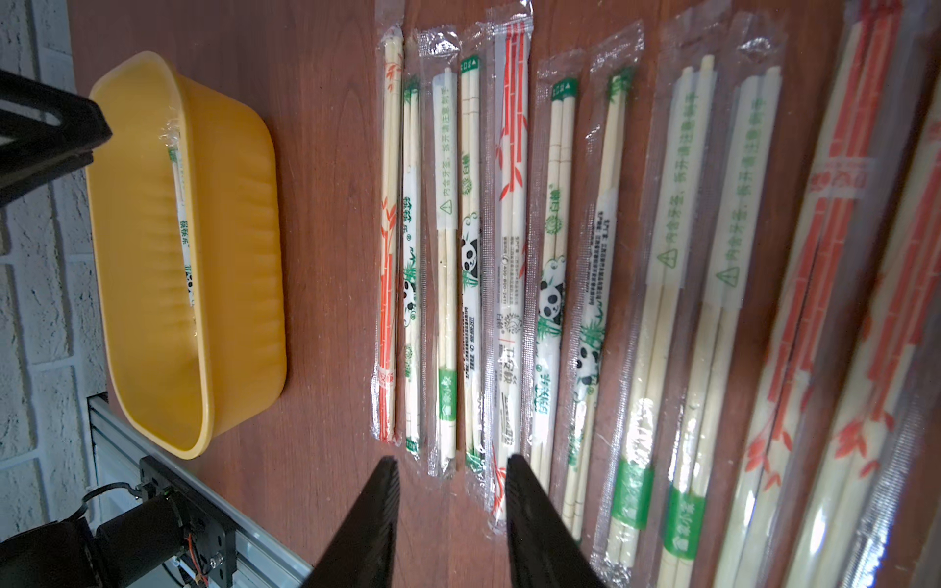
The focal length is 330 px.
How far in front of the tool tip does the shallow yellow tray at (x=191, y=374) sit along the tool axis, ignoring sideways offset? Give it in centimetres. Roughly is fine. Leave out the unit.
17
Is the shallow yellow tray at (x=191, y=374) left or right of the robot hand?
left
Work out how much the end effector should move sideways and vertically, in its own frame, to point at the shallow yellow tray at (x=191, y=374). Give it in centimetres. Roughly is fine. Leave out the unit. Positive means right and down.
[-25, 11]
